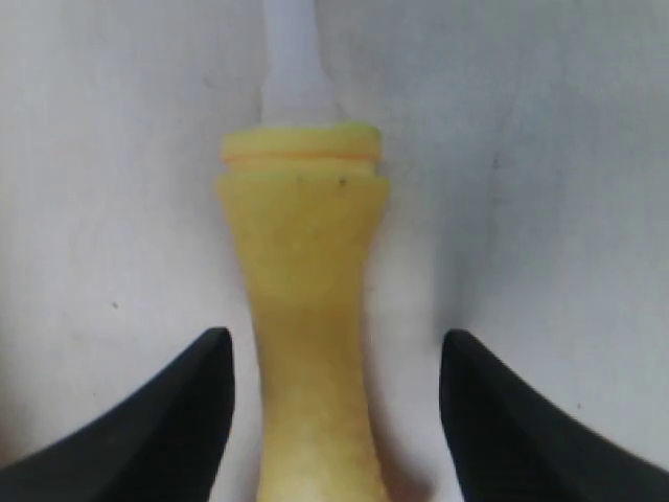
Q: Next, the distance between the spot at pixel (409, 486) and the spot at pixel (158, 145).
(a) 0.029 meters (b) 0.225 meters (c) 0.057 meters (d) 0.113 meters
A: (d) 0.113 meters
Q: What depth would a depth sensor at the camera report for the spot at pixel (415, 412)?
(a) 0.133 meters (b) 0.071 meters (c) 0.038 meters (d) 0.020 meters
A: (a) 0.133 meters
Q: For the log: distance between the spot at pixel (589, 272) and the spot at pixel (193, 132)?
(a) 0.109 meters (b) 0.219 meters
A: (a) 0.109 meters
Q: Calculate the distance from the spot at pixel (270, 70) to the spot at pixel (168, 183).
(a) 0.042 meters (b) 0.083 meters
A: (a) 0.042 meters
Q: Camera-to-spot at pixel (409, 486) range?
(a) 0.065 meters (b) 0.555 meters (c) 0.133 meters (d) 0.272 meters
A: (c) 0.133 meters
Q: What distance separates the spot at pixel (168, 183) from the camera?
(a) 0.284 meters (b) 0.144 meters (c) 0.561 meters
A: (b) 0.144 meters
